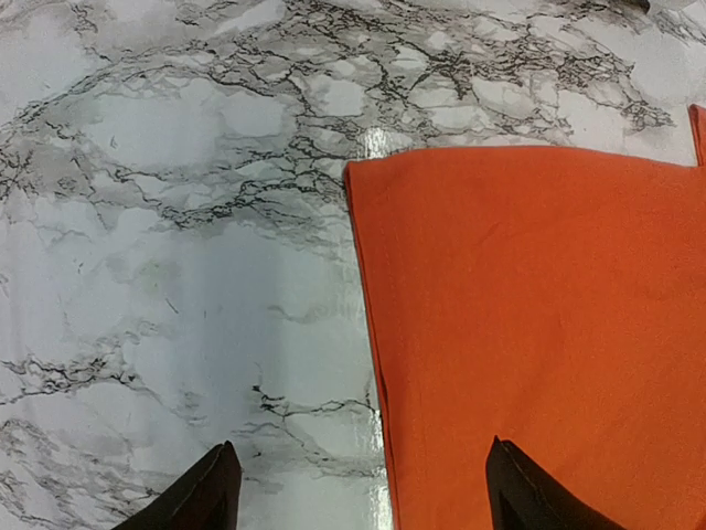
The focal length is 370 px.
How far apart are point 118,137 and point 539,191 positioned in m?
0.224

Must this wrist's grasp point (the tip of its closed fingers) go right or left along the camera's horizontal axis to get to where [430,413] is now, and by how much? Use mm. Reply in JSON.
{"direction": "right", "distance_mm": 34}

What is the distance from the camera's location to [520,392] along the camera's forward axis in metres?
0.177

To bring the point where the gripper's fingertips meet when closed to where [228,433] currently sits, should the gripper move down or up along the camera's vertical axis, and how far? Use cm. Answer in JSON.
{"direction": "down", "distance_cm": 2.5}

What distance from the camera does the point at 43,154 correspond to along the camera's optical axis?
0.495ft

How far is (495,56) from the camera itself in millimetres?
181

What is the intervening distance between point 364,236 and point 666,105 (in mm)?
263

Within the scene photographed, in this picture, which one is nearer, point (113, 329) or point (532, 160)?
point (113, 329)

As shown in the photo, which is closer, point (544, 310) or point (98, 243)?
point (98, 243)

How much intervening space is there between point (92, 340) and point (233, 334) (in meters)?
0.079

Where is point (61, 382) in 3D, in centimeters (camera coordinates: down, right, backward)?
(6.0, -16.2, -15.1)

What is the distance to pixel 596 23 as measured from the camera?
0.193 m

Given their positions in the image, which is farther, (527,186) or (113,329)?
(527,186)

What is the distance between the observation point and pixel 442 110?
176 mm

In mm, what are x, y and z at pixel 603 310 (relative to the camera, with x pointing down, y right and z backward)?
(22, 142, -185)

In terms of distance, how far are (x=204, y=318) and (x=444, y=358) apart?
11.5 cm

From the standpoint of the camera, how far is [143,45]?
0.519 feet

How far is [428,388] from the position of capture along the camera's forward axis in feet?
0.564

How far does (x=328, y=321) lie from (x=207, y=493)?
0.103m

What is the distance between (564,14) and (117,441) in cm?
38.3

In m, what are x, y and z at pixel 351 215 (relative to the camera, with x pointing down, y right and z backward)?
(-0.026, -0.004, -0.169)

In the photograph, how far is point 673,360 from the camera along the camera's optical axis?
19.3 cm

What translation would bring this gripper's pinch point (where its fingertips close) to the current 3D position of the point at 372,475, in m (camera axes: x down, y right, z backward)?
(0.050, 0.005, -0.077)

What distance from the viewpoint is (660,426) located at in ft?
0.631

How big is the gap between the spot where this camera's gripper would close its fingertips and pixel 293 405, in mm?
80
